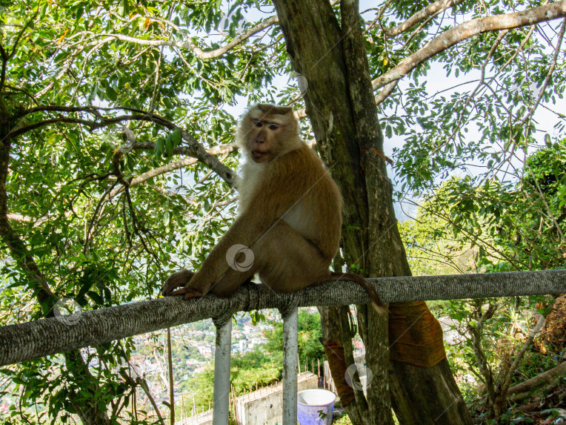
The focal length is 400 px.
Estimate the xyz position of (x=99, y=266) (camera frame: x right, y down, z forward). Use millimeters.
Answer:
(-977, 288, 2141)

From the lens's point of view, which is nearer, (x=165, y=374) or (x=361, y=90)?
(x=361, y=90)

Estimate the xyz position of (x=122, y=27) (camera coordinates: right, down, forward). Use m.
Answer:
(-1.72, -1.98, 4.30)

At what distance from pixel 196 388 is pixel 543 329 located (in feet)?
31.2

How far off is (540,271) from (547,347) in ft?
11.3

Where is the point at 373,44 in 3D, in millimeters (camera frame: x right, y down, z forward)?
(1243, -2322, 5553)

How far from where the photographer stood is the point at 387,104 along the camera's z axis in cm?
662

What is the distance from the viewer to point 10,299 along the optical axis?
320cm

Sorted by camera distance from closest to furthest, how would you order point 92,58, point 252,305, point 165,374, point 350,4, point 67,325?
1. point 67,325
2. point 252,305
3. point 350,4
4. point 92,58
5. point 165,374

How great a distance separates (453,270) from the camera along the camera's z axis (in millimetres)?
10149

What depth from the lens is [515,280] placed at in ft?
8.12

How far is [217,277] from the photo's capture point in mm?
2386

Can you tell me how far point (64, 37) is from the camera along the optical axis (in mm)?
4137

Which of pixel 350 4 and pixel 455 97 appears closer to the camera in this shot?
pixel 350 4

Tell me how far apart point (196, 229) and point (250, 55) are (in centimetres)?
319

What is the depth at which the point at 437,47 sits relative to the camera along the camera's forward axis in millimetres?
3964

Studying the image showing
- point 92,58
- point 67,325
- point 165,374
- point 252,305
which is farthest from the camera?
point 165,374

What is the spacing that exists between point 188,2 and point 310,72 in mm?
2990

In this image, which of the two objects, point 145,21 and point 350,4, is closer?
point 350,4

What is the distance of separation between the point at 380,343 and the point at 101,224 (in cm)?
320

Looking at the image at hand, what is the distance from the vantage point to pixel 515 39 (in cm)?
619

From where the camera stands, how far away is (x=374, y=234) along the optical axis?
2.71 metres

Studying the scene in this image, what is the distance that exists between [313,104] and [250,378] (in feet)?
34.3
